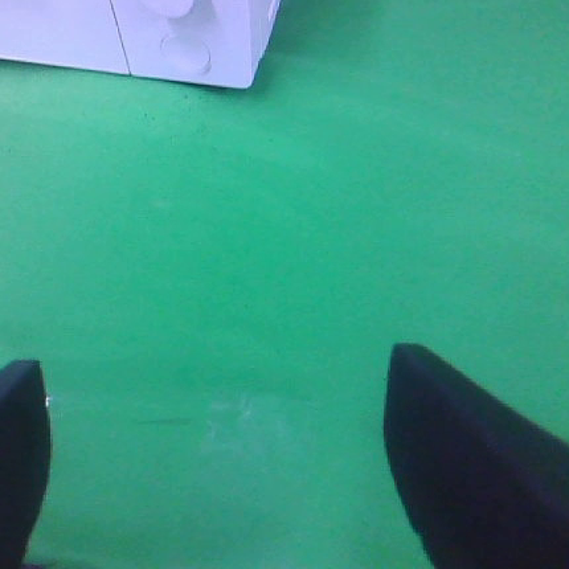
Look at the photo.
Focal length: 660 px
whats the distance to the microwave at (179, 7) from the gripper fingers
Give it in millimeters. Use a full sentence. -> Measured at the fingertips, my distance to the microwave at (179, 7) is 319 mm.
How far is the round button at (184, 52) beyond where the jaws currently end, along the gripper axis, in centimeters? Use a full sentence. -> In the pointing direction, the distance still to close between the jaws and the round button at (184, 52) is 35.9 cm.
